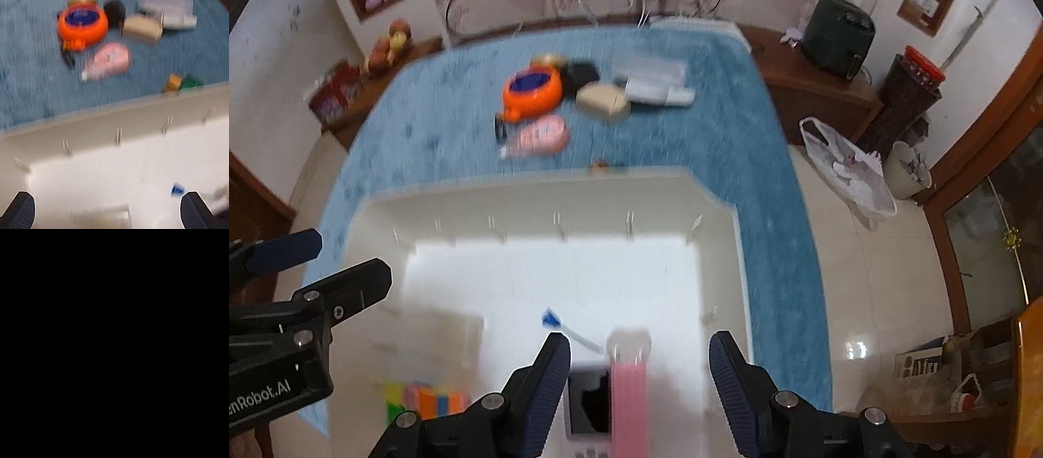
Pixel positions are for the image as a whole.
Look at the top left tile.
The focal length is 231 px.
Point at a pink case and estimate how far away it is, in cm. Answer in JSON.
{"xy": [108, 59], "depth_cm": 30.2}
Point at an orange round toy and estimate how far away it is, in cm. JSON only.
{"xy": [82, 25], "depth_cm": 30.6}
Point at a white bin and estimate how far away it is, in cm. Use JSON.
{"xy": [8, 147], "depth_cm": 20.4}
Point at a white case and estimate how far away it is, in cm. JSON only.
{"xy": [170, 10], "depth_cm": 32.0}
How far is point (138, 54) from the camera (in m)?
0.327
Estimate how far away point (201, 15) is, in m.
0.367
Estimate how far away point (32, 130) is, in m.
0.195
